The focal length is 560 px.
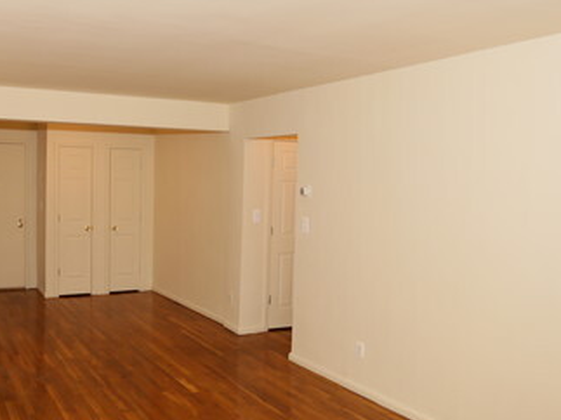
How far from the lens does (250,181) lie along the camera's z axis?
237 inches

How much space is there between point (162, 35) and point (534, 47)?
207 cm

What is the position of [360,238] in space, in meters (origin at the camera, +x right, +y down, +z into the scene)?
(0.59, 0.23, 4.64)

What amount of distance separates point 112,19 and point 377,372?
125 inches

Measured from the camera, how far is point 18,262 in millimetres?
7693

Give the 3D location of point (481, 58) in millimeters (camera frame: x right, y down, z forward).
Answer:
(1187, -925, 3756)

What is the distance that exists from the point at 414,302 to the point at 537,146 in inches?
52.2

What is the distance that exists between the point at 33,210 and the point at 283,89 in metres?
4.53

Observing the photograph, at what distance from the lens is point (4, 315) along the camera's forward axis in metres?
6.24

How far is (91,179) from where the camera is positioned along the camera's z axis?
7.60 metres

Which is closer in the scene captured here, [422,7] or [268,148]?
[422,7]

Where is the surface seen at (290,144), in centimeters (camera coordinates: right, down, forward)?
(8, -71, 633)

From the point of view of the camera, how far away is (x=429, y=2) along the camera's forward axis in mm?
2719

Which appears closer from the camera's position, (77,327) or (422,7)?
(422,7)

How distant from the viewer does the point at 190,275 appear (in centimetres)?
714

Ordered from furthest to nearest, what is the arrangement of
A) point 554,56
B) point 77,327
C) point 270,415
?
point 77,327 → point 270,415 → point 554,56

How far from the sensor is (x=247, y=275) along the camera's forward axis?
19.9 ft

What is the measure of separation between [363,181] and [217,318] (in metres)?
2.79

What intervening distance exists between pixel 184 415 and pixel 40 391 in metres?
1.17

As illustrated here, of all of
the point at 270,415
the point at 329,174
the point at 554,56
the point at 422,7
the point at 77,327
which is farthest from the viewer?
the point at 77,327

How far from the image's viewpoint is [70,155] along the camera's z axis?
7410mm

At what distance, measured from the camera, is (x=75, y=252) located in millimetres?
7515
